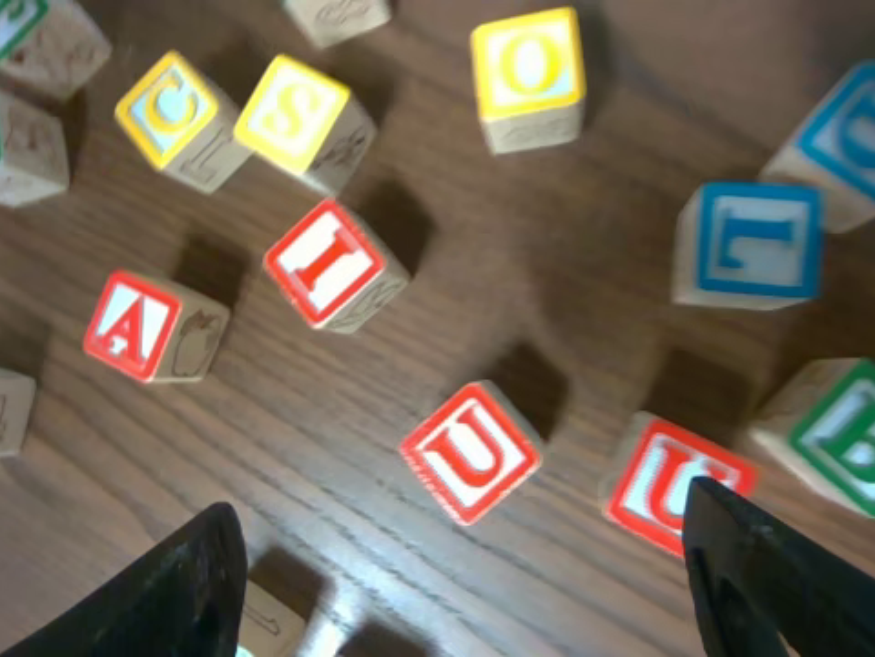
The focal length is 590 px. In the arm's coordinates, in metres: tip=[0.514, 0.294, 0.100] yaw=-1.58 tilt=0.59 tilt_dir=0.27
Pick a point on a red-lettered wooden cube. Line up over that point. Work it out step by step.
Red-lettered wooden cube: pixel (471, 453)
Going straight down, the gripper lands at: (494, 486)
Error right in the image ≈ -0.006 m
Error up in the image ≈ 0.009 m
Image right, in the arm's axes = (cos(yaw), sin(yaw)) = (cos(-1.58), sin(-1.58)) = (-0.009, -1.000)
Image up, in the arm's axes = (-sin(yaw), cos(yaw)) = (1.000, -0.009)
Move = error right × image right + error up × image up = -0.006 × (-0.009, -1.000) + 0.009 × (1.000, -0.009) = (0.009, 0.006) m
Target = tip + move = (0.514, 0.294) + (0.009, 0.006) = (0.523, 0.300) m
Length of the move = √(0.009² + 0.006²) = 0.011 m
Lined up before moving (within 0.02 m)? 0.011 < 0.02, so yes
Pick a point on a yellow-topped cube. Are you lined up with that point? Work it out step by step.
Yellow-topped cube: pixel (174, 112)
Going straight down, the gripper lands at: (494, 486)
Error right in the image ≈ -0.104 m
Error up in the image ≈ 0.117 m
Image right, in the arm's axes = (cos(yaw), sin(yaw)) = (cos(-1.58), sin(-1.58)) = (-0.009, -1.000)
Image up, in the arm's axes = (-sin(yaw), cos(yaw)) = (1.000, -0.009)
Move = error right × image right + error up × image up = -0.104 × (-0.009, -1.000) + 0.117 × (1.000, -0.009) = (0.118, 0.103) m
Target = tip + move = (0.514, 0.294) + (0.118, 0.103) = (0.632, 0.397) m
Length of the move = √(0.118² + 0.103²) = 0.157 m
Lined up (within 0.02 m)? 0.157 ≥ 0.02, so no
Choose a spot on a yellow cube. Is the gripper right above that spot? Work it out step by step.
Yellow cube: pixel (527, 46)
Going straight down, the gripper lands at: (494, 486)
Error right in the image ≈ 0.012 m
Error up in the image ≈ 0.126 m
Image right, in the arm's axes = (cos(yaw), sin(yaw)) = (cos(-1.58), sin(-1.58)) = (-0.009, -1.000)
Image up, in the arm's axes = (-sin(yaw), cos(yaw)) = (1.000, -0.009)
Move = error right × image right + error up × image up = 0.012 × (-0.009, -1.000) + 0.126 × (1.000, -0.009) = (0.126, -0.013) m
Target = tip + move = (0.514, 0.294) + (0.126, -0.013) = (0.640, 0.281) m
Length of the move = √(0.126² + (-0.013)²) = 0.127 m
Lined up (within 0.02 m)? 0.127 ≥ 0.02, so no
